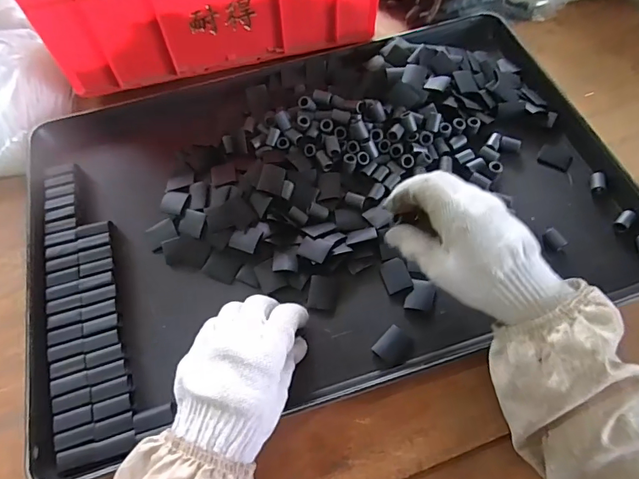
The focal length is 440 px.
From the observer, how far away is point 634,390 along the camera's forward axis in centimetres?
29.5

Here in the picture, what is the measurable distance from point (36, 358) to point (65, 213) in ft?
0.510

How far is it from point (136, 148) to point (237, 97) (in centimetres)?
13.1

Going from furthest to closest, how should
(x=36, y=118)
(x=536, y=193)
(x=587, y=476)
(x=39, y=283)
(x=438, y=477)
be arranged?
(x=36, y=118) → (x=536, y=193) → (x=39, y=283) → (x=438, y=477) → (x=587, y=476)

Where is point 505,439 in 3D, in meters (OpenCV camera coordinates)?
(0.152, 0.165, 0.357)

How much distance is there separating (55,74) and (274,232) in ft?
1.182

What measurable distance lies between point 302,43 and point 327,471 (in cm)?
49.1

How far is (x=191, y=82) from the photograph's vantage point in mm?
565

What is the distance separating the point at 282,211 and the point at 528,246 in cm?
22.9

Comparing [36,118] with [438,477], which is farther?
[36,118]

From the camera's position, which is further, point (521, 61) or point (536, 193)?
point (521, 61)

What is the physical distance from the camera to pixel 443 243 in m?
0.328

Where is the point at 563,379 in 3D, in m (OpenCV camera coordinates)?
(0.162, 0.093, 0.289)

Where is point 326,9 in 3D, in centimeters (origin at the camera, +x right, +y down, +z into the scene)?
(0.8, -28.0, 54.1)

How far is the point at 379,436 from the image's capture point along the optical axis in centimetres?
35.8

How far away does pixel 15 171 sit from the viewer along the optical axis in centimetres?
50.9

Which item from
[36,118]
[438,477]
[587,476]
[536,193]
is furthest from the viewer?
[36,118]

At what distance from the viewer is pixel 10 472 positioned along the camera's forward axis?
0.357 metres

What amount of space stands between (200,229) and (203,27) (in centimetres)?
25.3

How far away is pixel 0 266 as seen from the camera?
0.455 metres

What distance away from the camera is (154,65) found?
1.763 feet

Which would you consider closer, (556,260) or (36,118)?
(556,260)

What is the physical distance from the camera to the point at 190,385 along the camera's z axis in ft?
1.036
